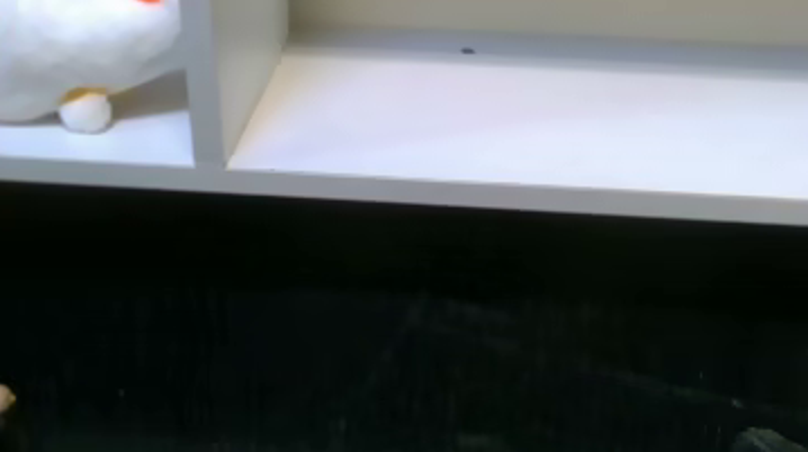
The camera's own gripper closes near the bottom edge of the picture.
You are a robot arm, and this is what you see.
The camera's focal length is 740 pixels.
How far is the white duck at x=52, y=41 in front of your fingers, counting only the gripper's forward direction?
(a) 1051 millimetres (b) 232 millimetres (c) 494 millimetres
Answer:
(b)
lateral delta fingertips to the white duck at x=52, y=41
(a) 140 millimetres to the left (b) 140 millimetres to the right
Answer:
(a)
